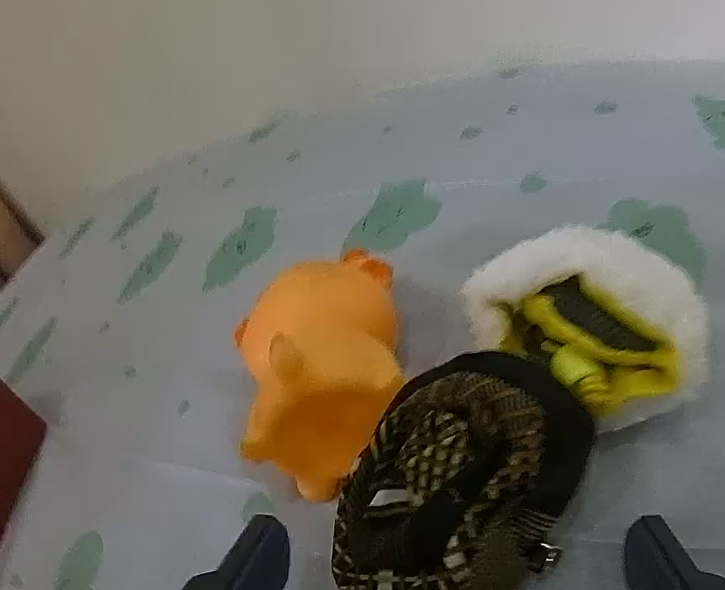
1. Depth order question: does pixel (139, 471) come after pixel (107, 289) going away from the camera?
Nope
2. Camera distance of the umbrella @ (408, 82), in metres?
Umbrella not found
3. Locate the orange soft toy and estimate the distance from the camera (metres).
(324, 367), 0.135 m
